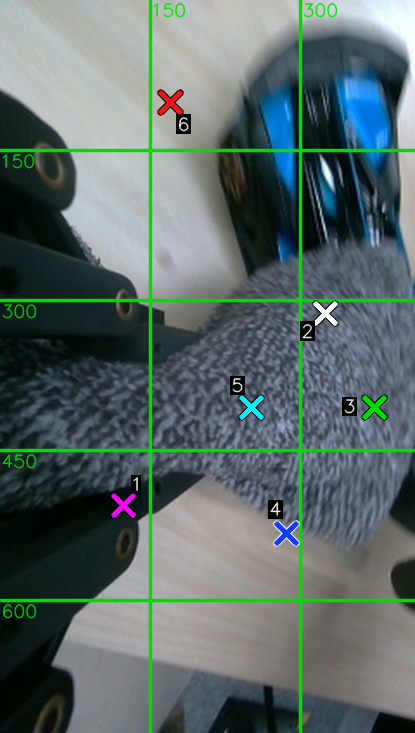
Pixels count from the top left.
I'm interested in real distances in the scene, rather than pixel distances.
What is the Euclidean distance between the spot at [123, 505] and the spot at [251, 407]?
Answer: 3.3 centimetres
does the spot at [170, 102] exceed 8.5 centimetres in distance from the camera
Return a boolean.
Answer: True
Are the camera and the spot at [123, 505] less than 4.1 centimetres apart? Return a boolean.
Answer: False
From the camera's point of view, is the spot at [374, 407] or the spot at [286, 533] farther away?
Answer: The spot at [286, 533]
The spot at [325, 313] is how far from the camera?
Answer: 9.8 centimetres
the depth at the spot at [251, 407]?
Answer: 8.2 centimetres
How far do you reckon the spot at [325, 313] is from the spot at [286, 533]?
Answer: 13.4 centimetres
